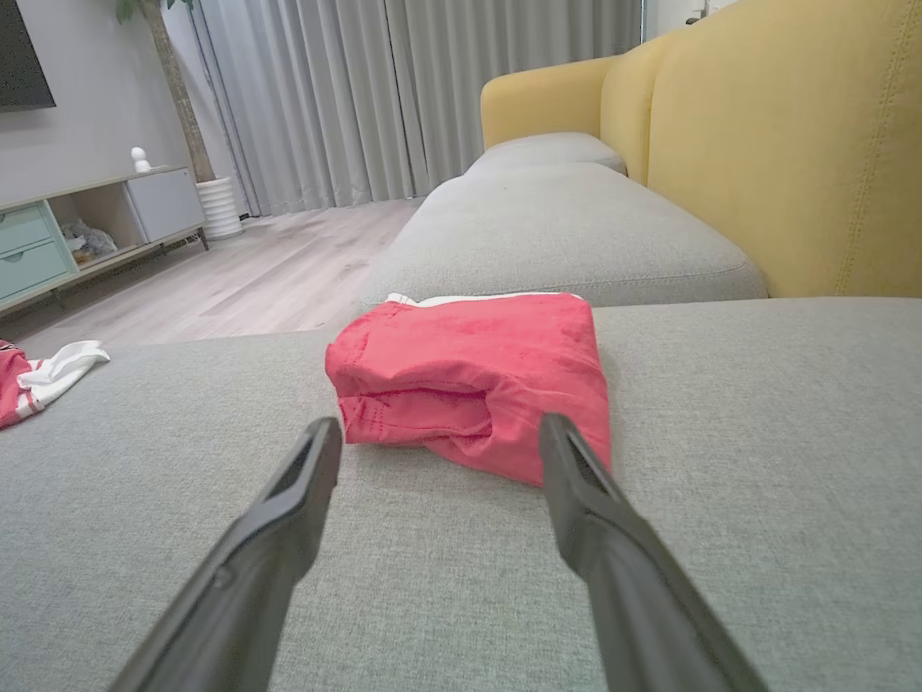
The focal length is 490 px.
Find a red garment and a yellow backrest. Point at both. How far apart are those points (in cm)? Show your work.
Red garment: at (448, 370), depth ≈ 24.0 cm
Yellow backrest: at (855, 114), depth ≈ 47.3 cm
Difference across the image ≈ 49.5 cm
Depth difference = 47.3 - 24.0 = 23.3 cm
Total distance = √(difference across the image² + depth difference²) = √(49.5² + 23.3²) = 54.7 cm
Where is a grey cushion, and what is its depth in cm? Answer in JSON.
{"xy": [842, 443], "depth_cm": 24.0}
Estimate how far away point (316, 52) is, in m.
3.37
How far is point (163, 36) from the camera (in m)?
2.88
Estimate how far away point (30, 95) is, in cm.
221.6
